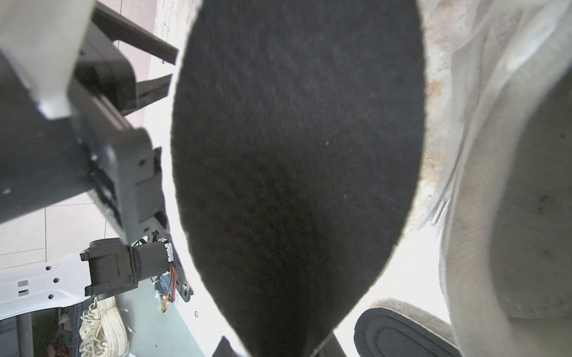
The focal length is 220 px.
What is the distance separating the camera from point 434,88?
0.17 metres

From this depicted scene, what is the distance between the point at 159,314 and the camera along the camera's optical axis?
48.7 centimetres

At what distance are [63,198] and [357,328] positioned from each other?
23.9 centimetres

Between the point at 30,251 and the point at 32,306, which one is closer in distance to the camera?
the point at 32,306

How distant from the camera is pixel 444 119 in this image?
0.561ft

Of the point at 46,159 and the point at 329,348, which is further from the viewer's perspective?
the point at 46,159

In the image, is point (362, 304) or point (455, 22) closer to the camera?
point (455, 22)

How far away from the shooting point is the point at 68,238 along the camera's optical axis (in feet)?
1.92

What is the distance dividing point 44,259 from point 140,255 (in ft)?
1.47

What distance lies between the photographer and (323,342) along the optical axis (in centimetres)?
6.7

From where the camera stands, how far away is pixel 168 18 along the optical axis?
449mm

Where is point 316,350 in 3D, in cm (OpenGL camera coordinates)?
(1.0, -5.2, -6.8)

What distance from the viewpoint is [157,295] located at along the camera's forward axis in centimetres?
44.8

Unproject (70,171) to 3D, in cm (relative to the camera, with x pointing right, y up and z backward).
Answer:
(-10.4, 0.3, -9.9)

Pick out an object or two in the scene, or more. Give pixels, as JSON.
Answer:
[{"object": "black insole", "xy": [296, 149]}]

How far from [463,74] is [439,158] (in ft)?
0.19

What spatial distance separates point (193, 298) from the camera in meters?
0.39

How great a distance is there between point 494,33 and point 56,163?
0.27 meters
